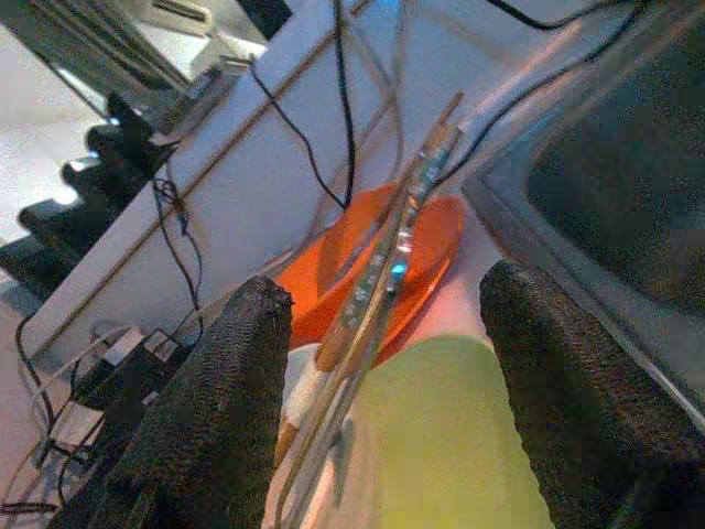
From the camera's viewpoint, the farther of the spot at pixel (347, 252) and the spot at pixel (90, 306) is the spot at pixel (90, 306).
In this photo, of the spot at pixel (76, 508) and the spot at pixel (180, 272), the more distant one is the spot at pixel (180, 272).
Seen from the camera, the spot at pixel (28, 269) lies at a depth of 24.4 inches.
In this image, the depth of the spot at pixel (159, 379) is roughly 20.7 inches.
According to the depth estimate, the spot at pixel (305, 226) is 20.3 inches from the camera.
